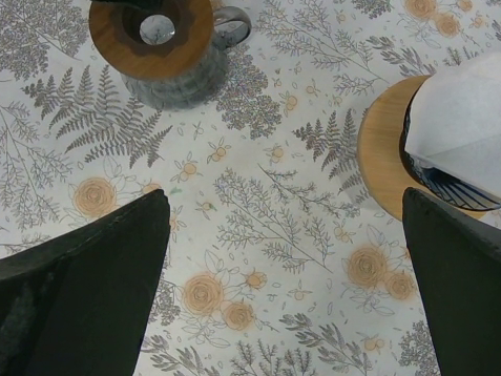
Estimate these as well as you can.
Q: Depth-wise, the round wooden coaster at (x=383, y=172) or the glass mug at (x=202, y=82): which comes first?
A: The round wooden coaster.
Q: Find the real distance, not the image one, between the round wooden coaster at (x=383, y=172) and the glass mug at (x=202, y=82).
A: 20.7cm.
